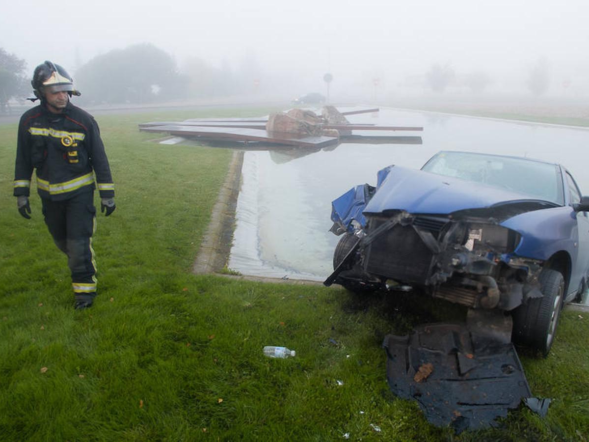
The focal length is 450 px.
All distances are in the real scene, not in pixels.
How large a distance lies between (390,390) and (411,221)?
1.16 m

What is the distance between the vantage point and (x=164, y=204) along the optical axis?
757 centimetres

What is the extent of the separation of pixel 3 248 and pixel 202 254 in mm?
2258

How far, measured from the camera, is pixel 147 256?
5.17m

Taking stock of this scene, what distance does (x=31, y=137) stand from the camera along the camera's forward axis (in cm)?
374

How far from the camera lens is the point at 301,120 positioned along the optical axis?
1808cm

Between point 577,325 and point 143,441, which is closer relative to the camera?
point 143,441

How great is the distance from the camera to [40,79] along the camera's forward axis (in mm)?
3646

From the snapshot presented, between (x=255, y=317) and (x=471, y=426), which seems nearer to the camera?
(x=471, y=426)

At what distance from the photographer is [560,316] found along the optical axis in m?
3.97

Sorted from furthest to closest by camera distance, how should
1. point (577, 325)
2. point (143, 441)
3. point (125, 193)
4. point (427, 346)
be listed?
point (125, 193) > point (577, 325) > point (427, 346) > point (143, 441)

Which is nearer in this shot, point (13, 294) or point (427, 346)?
point (427, 346)

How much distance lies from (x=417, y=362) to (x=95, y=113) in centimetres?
3886

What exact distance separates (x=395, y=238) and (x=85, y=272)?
2.66m

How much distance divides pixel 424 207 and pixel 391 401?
1348 mm

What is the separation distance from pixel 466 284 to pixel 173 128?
17151mm

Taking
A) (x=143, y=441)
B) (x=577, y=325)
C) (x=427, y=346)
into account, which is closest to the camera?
(x=143, y=441)

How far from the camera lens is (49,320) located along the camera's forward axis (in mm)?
3648

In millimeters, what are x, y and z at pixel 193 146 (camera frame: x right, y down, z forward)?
(-3438, -2529, 15395)

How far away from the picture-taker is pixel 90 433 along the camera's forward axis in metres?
2.51

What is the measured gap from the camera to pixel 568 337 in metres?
3.61

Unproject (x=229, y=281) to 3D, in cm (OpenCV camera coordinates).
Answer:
(-66, 61, 461)

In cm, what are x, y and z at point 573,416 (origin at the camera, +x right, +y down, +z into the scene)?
(168, 117, 265)
